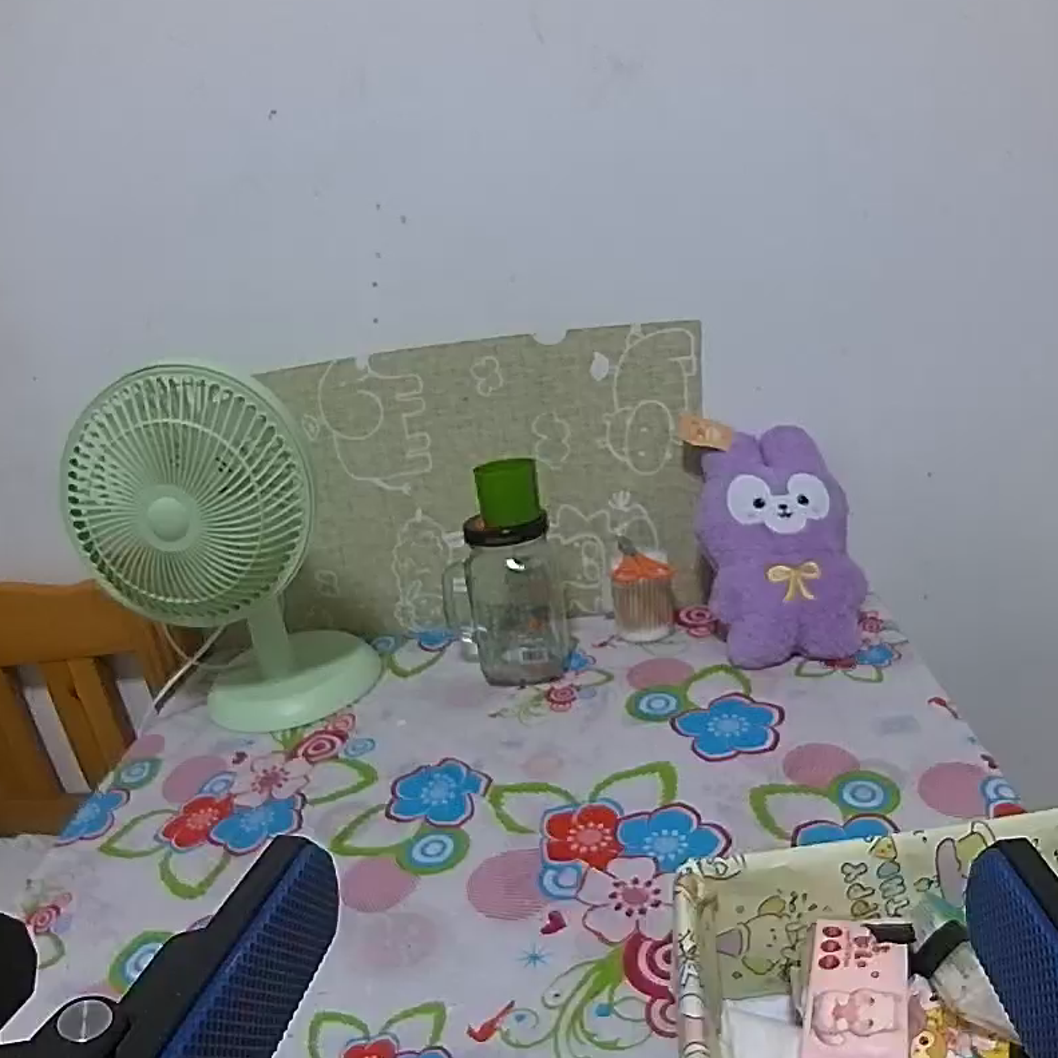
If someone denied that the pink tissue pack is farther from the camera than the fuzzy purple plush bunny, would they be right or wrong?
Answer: right
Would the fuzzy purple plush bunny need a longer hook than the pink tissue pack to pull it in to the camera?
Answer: yes
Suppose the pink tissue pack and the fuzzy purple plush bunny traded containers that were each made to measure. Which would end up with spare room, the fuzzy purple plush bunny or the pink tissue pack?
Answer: the pink tissue pack
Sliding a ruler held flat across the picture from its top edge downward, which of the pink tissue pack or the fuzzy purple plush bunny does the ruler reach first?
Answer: the fuzzy purple plush bunny
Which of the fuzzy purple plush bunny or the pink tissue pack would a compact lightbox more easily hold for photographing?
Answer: the pink tissue pack
